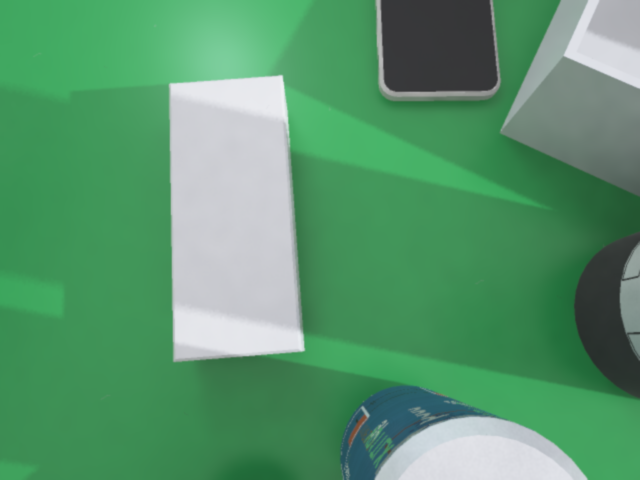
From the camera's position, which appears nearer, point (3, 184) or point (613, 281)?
point (613, 281)

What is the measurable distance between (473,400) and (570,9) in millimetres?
201

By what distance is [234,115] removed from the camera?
23.9cm

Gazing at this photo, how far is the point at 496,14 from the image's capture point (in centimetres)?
29.4

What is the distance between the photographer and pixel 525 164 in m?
0.273

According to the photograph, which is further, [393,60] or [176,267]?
[393,60]

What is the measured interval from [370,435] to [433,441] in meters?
0.046

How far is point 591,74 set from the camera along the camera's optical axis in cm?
20.6

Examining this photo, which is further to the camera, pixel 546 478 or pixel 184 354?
pixel 184 354

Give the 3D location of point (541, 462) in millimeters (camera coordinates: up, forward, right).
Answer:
(-57, 127, 57)

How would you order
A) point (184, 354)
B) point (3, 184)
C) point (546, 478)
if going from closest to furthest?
1. point (546, 478)
2. point (184, 354)
3. point (3, 184)

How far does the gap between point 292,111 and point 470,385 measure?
0.176 meters

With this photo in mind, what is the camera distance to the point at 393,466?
0.423 feet

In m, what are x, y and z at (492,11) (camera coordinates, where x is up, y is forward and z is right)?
(0.133, 0.285, 0.100)

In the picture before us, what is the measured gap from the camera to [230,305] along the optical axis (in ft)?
0.719

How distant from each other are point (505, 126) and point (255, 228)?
0.490ft

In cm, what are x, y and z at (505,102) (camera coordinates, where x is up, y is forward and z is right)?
(7.9, 28.1, 10.6)

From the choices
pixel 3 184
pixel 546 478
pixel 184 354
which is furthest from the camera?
pixel 3 184

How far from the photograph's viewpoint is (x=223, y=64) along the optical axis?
0.942ft

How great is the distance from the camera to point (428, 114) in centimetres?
28.0

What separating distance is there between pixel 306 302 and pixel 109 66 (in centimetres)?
18.0

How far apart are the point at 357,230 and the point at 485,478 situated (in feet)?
0.512

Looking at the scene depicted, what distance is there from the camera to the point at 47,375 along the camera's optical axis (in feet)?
0.819
